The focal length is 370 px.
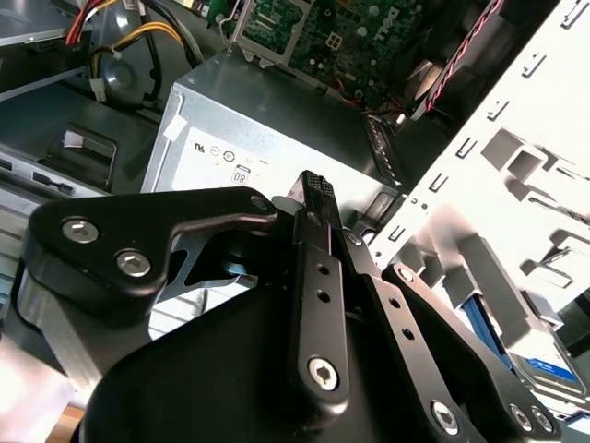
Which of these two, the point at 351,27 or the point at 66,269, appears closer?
the point at 66,269

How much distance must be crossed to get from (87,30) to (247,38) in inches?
5.39

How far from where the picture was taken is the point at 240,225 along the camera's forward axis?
0.347 ft

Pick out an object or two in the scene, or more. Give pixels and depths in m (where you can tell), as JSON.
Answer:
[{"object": "grey power supply", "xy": [277, 121], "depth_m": 0.213}, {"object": "disk", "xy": [553, 370], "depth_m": 0.351}, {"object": "perforated case wall", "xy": [498, 138]}]

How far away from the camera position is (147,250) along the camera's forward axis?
0.076m

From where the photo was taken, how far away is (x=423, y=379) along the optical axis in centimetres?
7.1

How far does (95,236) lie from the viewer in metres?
0.073

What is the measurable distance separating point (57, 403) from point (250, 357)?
43.6 cm

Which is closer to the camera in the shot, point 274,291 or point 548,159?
point 274,291

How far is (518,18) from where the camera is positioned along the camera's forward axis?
0.532ft

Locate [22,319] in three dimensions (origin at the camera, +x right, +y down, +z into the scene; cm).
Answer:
(-5.6, 2.1, 7.5)

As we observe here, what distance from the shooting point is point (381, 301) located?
0.091 meters

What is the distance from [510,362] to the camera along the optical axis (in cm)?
33.4

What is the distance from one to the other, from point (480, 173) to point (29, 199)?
38.1 centimetres

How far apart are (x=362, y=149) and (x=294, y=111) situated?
52mm

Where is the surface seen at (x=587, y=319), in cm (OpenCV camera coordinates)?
(132.2, 45.0, 162.3)

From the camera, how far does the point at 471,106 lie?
0.585ft
